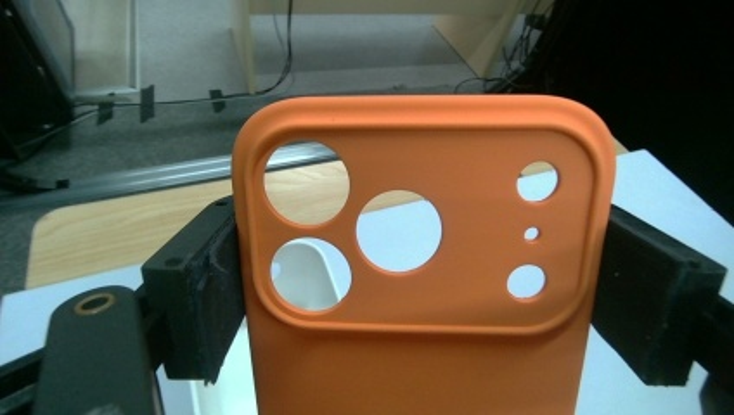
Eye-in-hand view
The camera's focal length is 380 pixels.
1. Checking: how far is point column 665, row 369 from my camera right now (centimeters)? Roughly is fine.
7 centimeters
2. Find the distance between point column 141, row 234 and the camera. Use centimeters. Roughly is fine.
38 centimeters
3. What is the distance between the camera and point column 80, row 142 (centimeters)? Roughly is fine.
126 centimeters
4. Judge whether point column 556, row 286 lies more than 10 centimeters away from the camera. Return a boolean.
False
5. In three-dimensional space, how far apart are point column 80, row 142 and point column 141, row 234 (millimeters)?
1172 millimeters
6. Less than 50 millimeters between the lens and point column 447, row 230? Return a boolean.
False
